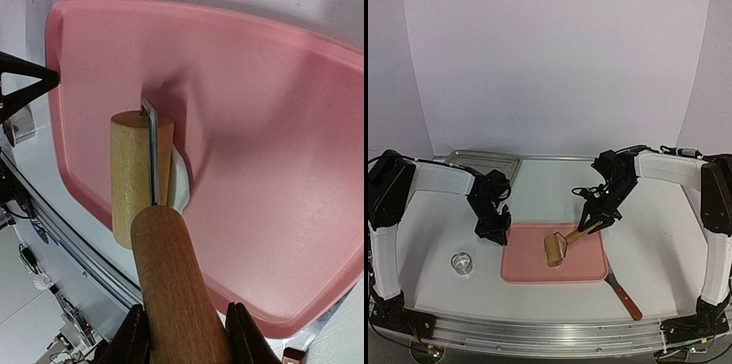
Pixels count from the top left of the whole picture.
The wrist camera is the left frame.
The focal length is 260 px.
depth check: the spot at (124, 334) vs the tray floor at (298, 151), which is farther The tray floor at (298, 151).
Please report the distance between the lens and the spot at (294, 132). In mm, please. 122 millimeters.
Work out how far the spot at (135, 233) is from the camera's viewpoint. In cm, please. 12.1 centimeters.
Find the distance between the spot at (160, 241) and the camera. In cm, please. 10.8 centimeters.
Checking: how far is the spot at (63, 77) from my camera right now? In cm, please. 22.4 centimeters.
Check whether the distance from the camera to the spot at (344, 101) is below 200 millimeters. Yes.
